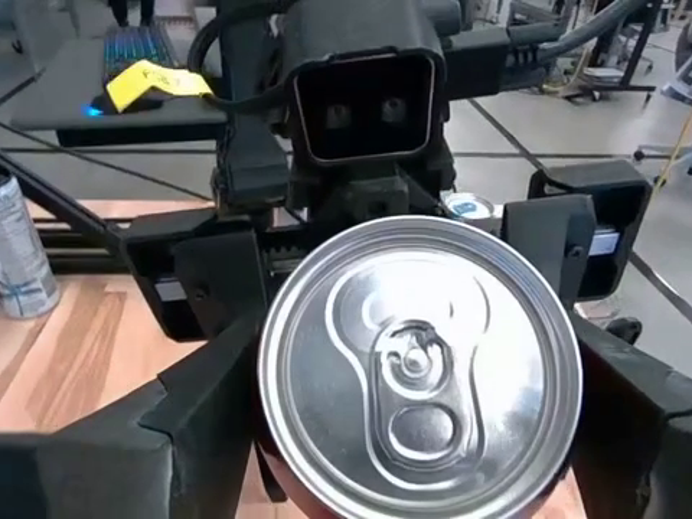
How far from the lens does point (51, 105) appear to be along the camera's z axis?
2.757ft

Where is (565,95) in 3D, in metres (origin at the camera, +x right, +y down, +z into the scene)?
(2.086, -1.554, 4.467)

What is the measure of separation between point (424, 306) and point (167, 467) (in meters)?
0.05

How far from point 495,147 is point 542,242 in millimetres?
3447

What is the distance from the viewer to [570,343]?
0.268 feet

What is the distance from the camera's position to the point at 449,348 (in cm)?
8.1

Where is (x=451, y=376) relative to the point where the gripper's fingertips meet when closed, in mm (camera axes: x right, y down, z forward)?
(8, 1, -30)

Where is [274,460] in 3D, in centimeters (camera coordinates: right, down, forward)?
(-1.2, 3.4, 7.9)

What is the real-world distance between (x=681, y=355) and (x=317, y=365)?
2180 mm

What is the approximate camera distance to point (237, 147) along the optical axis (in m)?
0.48

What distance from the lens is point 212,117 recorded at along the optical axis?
0.87 metres

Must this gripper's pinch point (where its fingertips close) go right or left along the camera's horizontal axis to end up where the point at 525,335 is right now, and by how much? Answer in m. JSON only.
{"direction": "right", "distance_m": 0.022}

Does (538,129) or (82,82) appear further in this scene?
(538,129)

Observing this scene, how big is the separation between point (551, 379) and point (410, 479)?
0.03 m

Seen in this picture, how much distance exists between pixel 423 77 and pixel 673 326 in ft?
7.38

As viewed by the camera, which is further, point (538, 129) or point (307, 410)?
point (538, 129)

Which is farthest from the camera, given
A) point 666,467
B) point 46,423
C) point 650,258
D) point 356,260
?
point 650,258

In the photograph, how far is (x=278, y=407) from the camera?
7.8 centimetres

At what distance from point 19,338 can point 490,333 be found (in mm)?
555

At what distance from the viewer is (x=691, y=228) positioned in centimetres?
260.4

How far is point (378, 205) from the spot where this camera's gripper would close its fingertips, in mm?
82

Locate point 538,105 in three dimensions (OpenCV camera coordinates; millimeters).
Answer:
(1720, -1373, 4210)

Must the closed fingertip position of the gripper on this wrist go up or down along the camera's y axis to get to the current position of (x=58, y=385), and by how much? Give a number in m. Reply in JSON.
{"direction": "down", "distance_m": 0.102}

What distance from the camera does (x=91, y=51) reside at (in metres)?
1.13

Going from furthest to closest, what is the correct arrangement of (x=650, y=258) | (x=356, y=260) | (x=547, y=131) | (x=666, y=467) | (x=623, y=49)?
1. (x=623, y=49)
2. (x=547, y=131)
3. (x=650, y=258)
4. (x=356, y=260)
5. (x=666, y=467)

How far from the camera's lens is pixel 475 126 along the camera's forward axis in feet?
12.13

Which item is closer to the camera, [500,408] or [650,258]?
[500,408]
